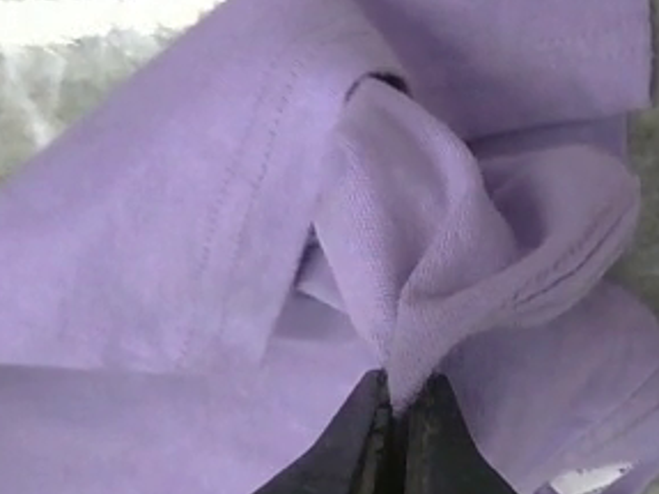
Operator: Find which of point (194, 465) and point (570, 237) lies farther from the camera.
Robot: point (194, 465)
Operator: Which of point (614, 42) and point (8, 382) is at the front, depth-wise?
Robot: point (614, 42)
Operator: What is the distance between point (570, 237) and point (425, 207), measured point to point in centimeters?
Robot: 2.7 cm
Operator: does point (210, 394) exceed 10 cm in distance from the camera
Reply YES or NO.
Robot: YES
